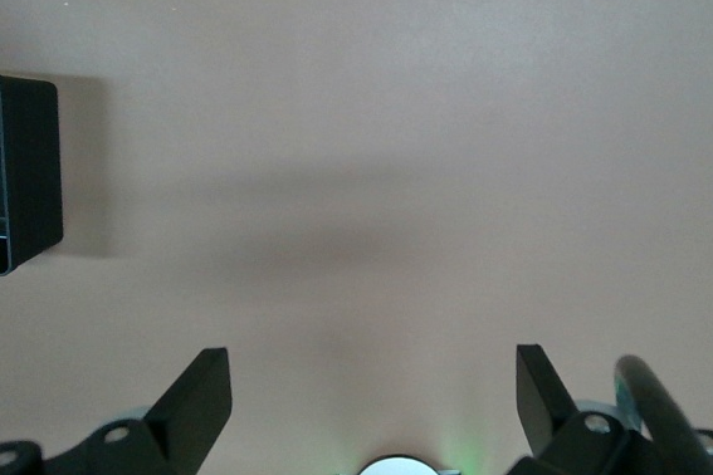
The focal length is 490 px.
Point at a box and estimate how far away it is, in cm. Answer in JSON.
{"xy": [28, 167], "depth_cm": 58.4}
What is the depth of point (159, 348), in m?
0.70
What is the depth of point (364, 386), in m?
0.71
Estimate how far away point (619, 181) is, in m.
0.64
